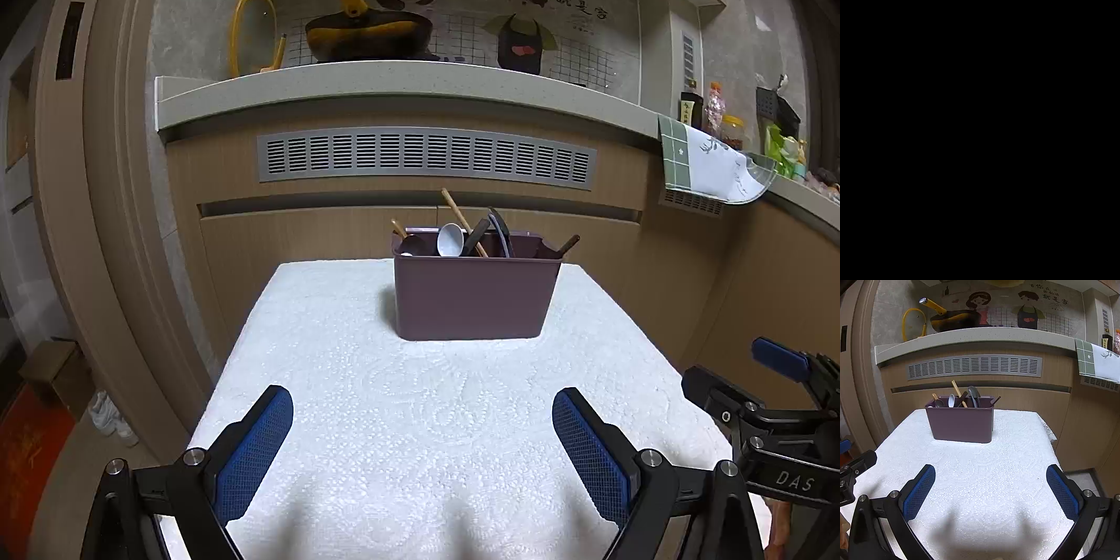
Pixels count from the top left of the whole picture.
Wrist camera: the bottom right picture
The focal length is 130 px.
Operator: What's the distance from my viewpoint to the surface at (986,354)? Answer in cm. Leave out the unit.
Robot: 46.1
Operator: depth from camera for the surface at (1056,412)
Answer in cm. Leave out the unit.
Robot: 51.8
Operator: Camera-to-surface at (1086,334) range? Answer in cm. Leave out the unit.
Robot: 67.1
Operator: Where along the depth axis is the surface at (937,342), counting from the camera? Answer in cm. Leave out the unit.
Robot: 43.5
